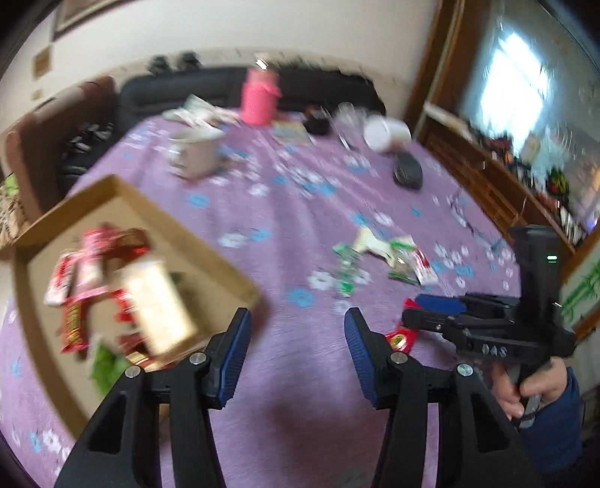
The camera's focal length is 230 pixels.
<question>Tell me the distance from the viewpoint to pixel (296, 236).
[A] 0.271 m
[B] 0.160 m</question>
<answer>A</answer>
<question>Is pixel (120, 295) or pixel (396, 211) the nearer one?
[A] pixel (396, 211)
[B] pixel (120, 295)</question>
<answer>B</answer>
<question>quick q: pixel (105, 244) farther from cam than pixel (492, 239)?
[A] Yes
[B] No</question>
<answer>B</answer>
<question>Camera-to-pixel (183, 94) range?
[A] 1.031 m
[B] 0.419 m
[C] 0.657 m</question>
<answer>A</answer>
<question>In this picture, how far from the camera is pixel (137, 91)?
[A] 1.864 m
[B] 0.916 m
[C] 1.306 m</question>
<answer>B</answer>
